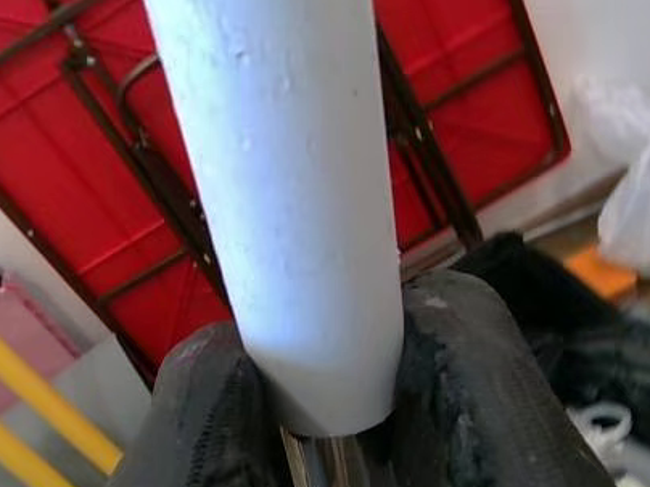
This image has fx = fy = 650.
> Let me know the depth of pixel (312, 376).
7.7 cm
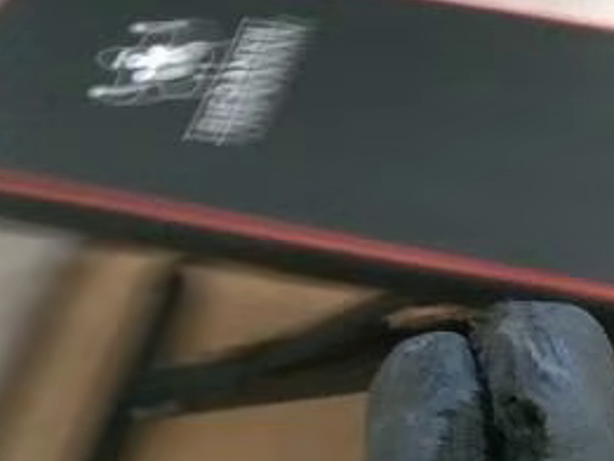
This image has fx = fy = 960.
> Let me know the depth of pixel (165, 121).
61.0 cm
